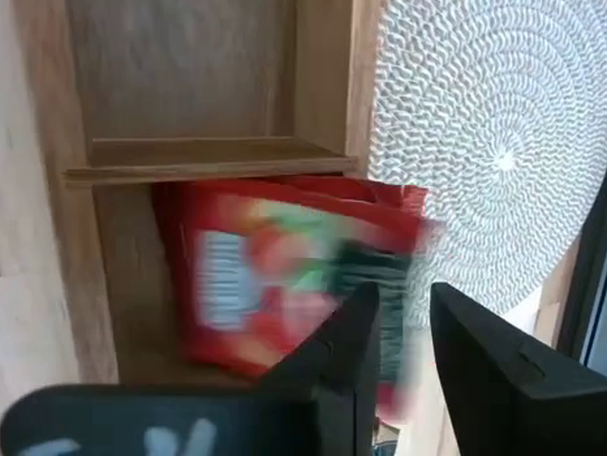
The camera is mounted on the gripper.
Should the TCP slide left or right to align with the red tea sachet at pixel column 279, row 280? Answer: From what I can see, left.
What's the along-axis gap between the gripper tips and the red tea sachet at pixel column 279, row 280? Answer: About 0.008 m along the axis.
